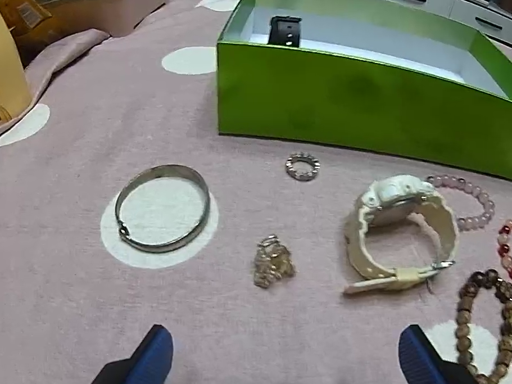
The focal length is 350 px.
> Where the cream plastic wristwatch is the reference, is the small gold-coloured cluster charm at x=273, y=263 right or left of it in the photo?
1. left
2. right
1.
> Is the small gold-coloured cluster charm under 4 centimeters wide?
1. No
2. Yes
2.
> Someone wants to drag the green cardboard box at x=379, y=76 to the small gold-coloured cluster charm. Do they drag it right or left in the picture?
1. right
2. left
2.
